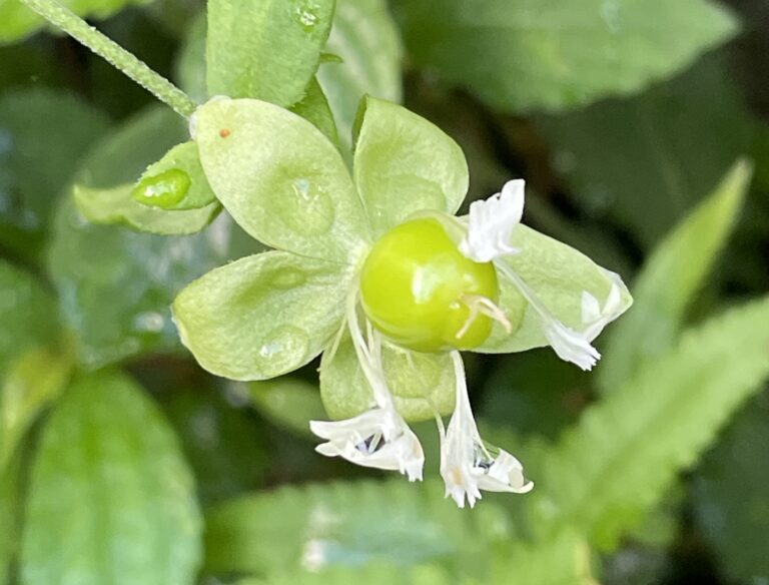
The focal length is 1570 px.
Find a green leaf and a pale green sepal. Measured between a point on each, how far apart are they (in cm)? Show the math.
Green leaf: at (346, 528), depth: about 14.1 cm
Pale green sepal: at (261, 314), depth: about 8.8 cm
Gap across the image: about 2.0 cm
Depth gap = 14.1 - 8.8 = 5.3 cm
Distance = sqrt(gap across the image^2 + depth gap^2) = sqrt(2.0^2 + 5.3^2) = 5.7 cm
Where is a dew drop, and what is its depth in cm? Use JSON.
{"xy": [305, 208], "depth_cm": 8.8}
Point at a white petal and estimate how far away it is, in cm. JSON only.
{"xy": [494, 223], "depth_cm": 8.4}
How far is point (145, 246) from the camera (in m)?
0.136
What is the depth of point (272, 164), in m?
0.085
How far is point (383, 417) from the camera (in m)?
0.084
